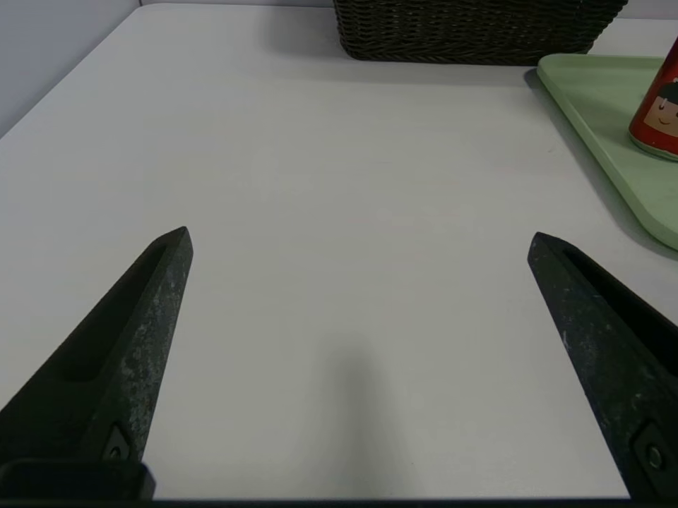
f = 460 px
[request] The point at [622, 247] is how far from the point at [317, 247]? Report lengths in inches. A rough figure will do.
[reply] Around 7 in
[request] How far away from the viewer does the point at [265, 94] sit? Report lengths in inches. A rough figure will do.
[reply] Around 15 in
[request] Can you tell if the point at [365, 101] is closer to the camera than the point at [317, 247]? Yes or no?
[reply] No
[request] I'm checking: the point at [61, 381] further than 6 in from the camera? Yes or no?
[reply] No
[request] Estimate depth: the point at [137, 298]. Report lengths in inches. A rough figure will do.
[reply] Around 4 in
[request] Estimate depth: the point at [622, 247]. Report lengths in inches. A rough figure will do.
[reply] Around 10 in
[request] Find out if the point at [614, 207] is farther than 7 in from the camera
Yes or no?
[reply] Yes
